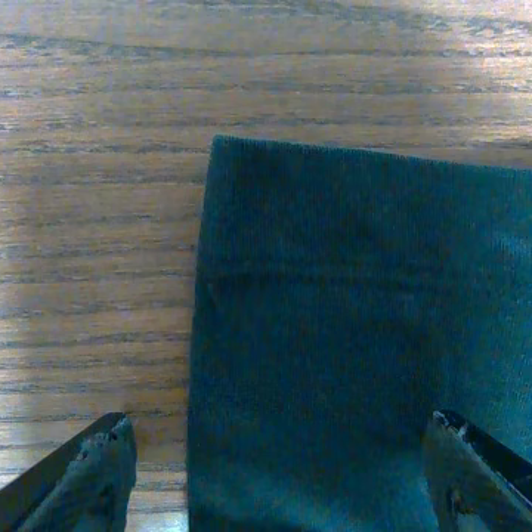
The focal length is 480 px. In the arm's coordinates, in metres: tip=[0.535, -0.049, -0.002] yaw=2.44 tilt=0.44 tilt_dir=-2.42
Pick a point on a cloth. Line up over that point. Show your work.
Cloth: at (522, 297)
Where the gripper would land: (275, 427)
Gap right in the image ≈ 0.051 m
Gap up in the image ≈ 0.028 m
Image right, in the arm's axes = (cos(yaw), sin(yaw)) = (cos(2.44), sin(2.44)) = (-0.764, 0.645)
Image up, in the arm's axes = (-sin(yaw), cos(yaw)) = (-0.645, -0.764)
Move = gap right × image right + gap up × image up = 0.051 × (-0.764, 0.645) + 0.028 × (-0.645, -0.764) = (-0.057, 0.012) m
New position = tip + move = (0.535, -0.049) + (-0.057, 0.012) = (0.478, -0.037) m
Distance to move = √((-0.057)² + 0.012²) = 0.058 m
Already lined up (within 0.02 m)? 0.058 ≥ 0.02, so no
